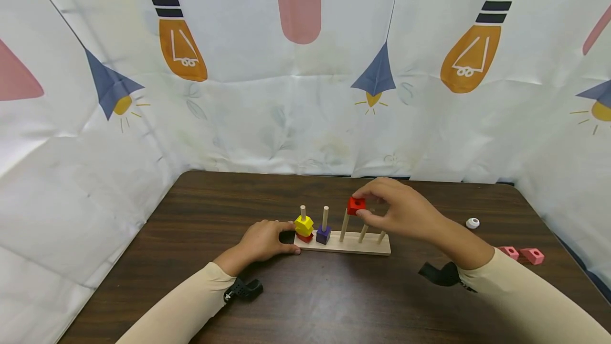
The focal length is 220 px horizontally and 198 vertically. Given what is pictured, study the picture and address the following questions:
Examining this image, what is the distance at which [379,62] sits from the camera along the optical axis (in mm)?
405

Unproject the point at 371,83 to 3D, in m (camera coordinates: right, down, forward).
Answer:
(0.114, -0.199, 0.444)

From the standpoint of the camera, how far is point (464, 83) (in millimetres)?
422

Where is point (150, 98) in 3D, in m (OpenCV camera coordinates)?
(-0.379, -0.189, 0.510)

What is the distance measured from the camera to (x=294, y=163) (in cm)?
65.8

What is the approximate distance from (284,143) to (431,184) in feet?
1.52

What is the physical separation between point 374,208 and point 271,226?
216mm

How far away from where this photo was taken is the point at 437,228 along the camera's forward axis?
0.990 feet

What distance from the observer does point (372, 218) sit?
0.34 m

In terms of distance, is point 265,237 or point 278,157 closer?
point 265,237

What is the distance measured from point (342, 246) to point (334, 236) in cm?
3.2

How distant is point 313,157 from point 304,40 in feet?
1.07

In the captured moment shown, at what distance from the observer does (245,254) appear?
0.41 m

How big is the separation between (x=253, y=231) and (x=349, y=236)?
0.712 feet

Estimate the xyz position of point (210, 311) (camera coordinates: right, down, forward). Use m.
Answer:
(-0.171, 0.256, 0.366)

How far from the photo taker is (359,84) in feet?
1.57

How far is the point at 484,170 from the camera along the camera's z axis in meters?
0.63

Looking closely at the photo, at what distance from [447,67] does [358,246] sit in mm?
443

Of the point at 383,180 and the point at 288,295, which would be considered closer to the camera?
the point at 383,180

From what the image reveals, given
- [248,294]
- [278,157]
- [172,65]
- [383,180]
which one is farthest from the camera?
[278,157]

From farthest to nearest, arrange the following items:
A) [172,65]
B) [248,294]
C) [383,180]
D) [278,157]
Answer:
[278,157] > [172,65] > [248,294] > [383,180]

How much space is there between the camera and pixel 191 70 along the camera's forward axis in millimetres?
452

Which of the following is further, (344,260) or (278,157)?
(278,157)
